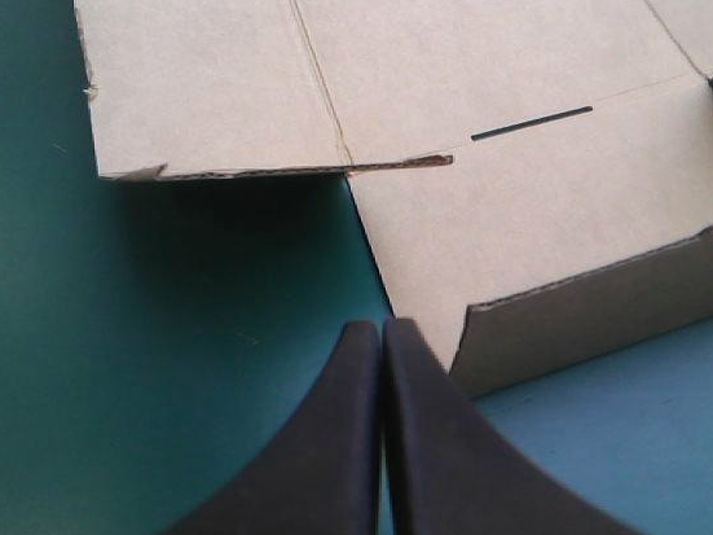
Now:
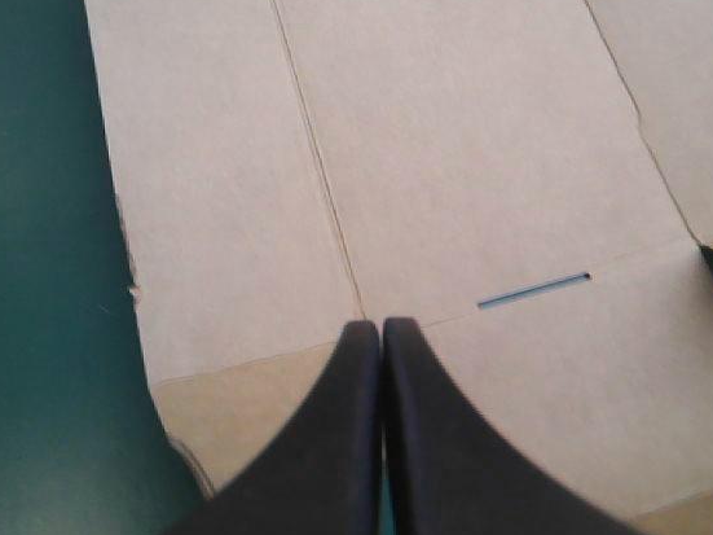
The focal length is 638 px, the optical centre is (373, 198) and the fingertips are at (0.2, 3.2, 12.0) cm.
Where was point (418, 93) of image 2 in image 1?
out of view
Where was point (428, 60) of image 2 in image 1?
out of view
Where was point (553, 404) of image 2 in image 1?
[558, 223]
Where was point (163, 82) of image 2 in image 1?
out of view
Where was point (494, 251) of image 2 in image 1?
[488, 90]
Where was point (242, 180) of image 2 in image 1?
[214, 18]
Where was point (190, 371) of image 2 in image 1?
[149, 167]
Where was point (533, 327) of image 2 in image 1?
[533, 154]
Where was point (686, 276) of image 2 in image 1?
[695, 106]
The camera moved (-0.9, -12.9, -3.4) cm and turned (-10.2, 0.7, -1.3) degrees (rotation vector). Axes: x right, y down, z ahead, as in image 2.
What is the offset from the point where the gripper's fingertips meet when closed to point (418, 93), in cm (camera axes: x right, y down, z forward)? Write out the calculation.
In image 1: out of view, so can't triangulate
Estimated depth ≈ 34.3 cm
Right of the camera = (x - centre x) · depth / focal length = (418 - 373) · 34.3 / 638 = 2.4 cm
Down from the camera = (y - centre y) · depth / focal length = (93 - 198) · 34.3 / 638 = -5.6 cm
Offset = (right, down, depth) - fingertips = (2.4, -5.6, 34.3) - (0.2, 3.2, 12.0) = (2.2, -8.8, 22.3) cm
Between the fingers? no
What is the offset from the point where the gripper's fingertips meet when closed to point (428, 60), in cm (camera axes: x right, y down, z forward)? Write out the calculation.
In image 1: out of view, so can't triangulate
Estimated depth ≈ 35.0 cm
Right of the camera = (x - centre x) · depth / focal length = (428 - 373) · 35.0 / 638 = 3.0 cm
Down from the camera = (y - centre y) · depth / focal length = (60 - 198) · 35.0 / 638 = -7.6 cm
Offset = (right, down, depth) - fingertips = (3.0, -7.6, 35.0) - (0.2, 3.2, 12.0) = (2.8, -10.8, 23.0) cm
Between the fingers? no
